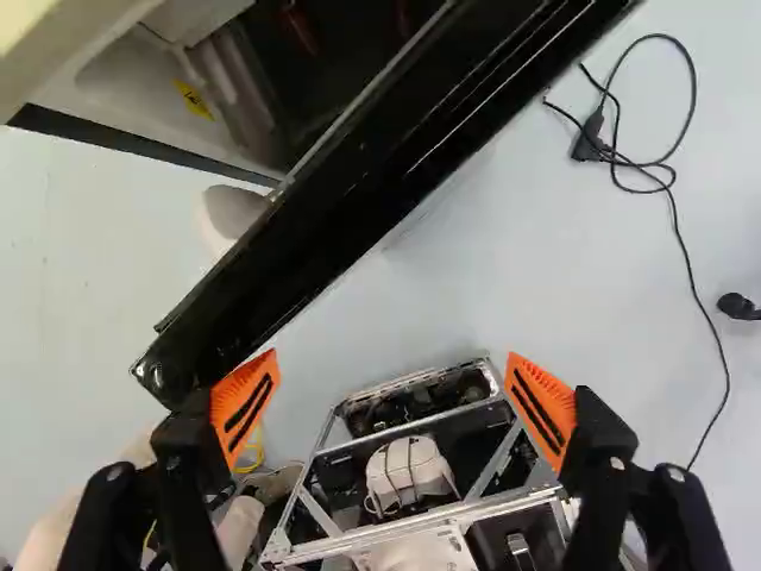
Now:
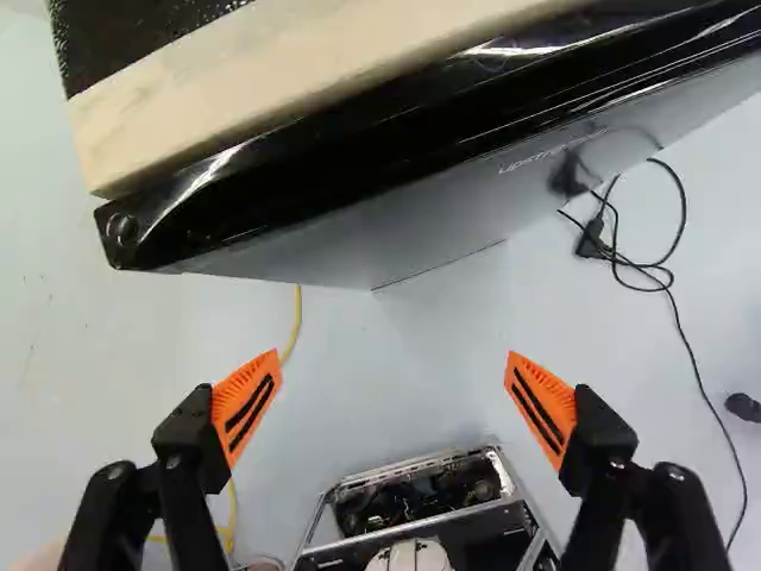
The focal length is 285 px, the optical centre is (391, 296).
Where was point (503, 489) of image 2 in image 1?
[492, 392]
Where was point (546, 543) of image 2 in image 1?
[522, 431]
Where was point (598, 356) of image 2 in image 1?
[590, 265]
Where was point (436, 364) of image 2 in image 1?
[428, 287]
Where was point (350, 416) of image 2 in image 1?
[350, 342]
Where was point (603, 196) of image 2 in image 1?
[604, 85]
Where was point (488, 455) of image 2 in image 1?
[478, 365]
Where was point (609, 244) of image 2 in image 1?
[608, 143]
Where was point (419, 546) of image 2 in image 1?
[412, 441]
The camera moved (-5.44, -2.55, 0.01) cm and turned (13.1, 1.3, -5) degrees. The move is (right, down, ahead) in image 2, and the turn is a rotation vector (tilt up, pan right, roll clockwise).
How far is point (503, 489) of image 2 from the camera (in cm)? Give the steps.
Same point in image 1: (492, 392)
Lens distortion: small
With the camera's turn undone = (492, 392) rotated by (-13.1, -1.3, 5) degrees = (483, 481)
Disparity in x = 483 - 503 = -20 px
Pixels from centre = 483 - 391 = 92 px
Depth = (focal length * move right - pixels from centre * move ahead) / disparity = (285 * (-5.44) - 92 * 0.01) / (-20) = (-1550.4 - 0.92) / (-20) = -1551.32 / (-20) = 77.6 cm
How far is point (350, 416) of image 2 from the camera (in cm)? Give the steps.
Same point in image 1: (350, 342)
Lens distortion: small
With the camera's turn undone = (350, 342) rotated by (-13.1, -1.3, 5) degrees = (333, 408)
Disparity in x = 333 - 350 = -17 px
Pixels from centre = 333 - 391 = -58 px
Depth = (focal length * move right - pixels from centre * move ahead) / disparity = (285 * (-5.44) - (-58) * 0.01) / (-17) = (-1550.4 - (-0.58)) / (-17) = -1549.82 / (-17) = 91.2 cm
